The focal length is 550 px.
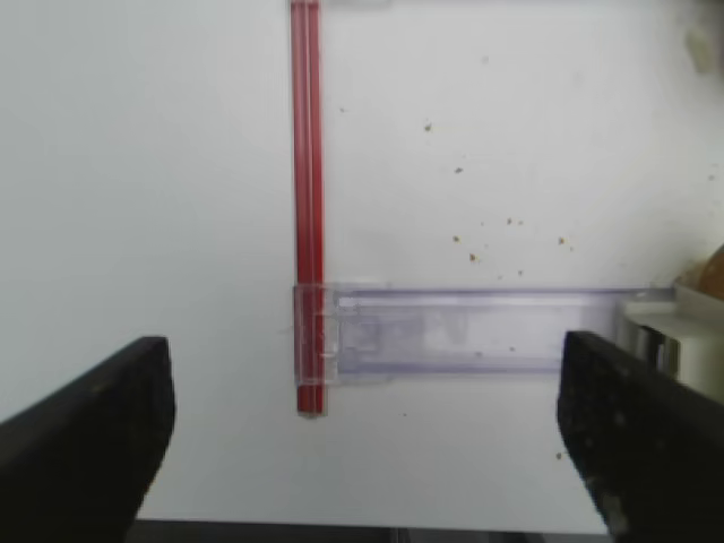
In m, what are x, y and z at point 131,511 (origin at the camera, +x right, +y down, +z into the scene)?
(-0.043, 0.049, 0.103)

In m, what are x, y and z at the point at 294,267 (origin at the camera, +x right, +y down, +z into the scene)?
(-0.027, 0.009, 0.214)

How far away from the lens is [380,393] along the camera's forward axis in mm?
220

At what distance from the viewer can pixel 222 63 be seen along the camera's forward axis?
0.665ft

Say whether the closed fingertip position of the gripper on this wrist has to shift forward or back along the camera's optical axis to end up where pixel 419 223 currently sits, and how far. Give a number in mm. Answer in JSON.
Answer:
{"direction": "forward", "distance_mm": 88}

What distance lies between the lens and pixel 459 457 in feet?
0.730

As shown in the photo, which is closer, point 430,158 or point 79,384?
point 79,384

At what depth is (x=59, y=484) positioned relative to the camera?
80mm

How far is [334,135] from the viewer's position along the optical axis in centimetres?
20.5

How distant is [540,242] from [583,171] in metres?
0.030

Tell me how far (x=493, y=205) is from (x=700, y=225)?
0.075 metres

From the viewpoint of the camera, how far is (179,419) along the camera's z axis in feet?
0.741

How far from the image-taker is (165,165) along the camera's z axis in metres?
0.210

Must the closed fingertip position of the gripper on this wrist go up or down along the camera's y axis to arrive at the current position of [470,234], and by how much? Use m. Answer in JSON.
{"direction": "up", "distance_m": 0.032}

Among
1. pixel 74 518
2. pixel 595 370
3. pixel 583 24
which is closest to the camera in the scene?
pixel 74 518

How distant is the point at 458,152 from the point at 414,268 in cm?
4.7

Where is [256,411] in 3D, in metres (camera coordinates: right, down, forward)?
(-0.043, 0.067, 0.224)

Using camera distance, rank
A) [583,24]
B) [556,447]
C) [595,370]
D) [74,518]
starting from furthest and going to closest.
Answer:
[556,447]
[583,24]
[595,370]
[74,518]

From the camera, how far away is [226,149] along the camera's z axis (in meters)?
0.208

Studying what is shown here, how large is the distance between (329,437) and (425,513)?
5.0cm

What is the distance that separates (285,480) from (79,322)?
0.341 ft

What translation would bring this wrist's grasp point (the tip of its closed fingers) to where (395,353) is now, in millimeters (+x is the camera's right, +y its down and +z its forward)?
(12, 14, 96)

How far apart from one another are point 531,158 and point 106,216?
16.2cm

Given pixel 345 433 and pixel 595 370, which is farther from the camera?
pixel 345 433

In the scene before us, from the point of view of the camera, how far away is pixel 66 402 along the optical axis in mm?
88

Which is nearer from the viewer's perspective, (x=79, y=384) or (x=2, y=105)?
(x=79, y=384)

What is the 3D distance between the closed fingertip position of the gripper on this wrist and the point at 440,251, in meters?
0.097
